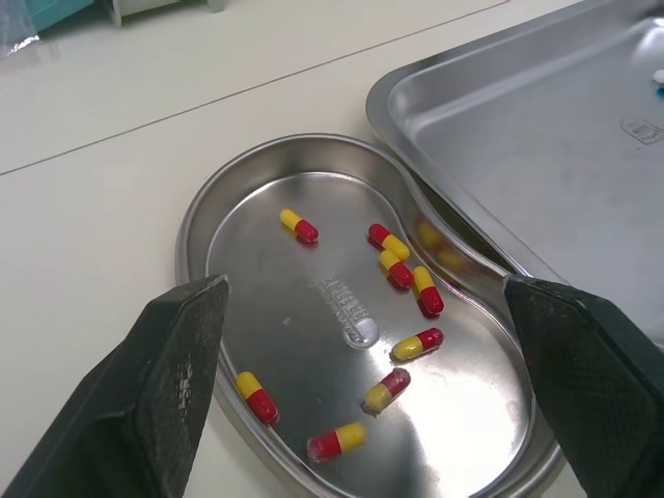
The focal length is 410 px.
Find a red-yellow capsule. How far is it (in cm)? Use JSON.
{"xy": [252, 391], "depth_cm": 14.5}
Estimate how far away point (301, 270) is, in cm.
18.2
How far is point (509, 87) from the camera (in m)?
0.270
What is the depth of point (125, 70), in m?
0.282
